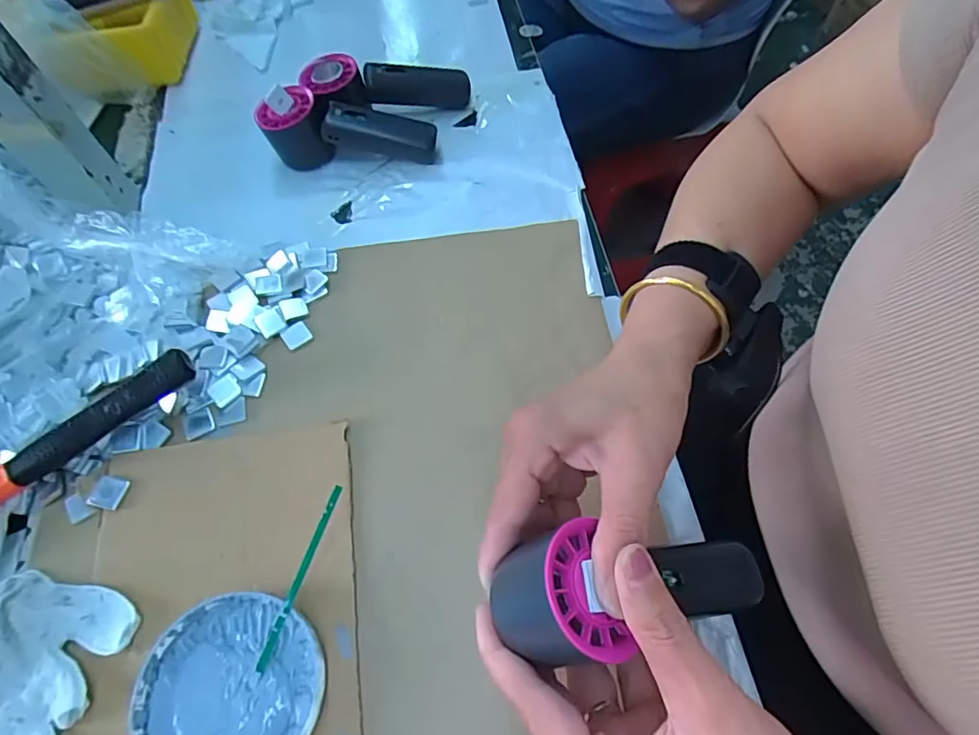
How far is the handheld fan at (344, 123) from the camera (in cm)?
50.6
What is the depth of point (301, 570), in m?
0.319
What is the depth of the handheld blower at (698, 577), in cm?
27.0
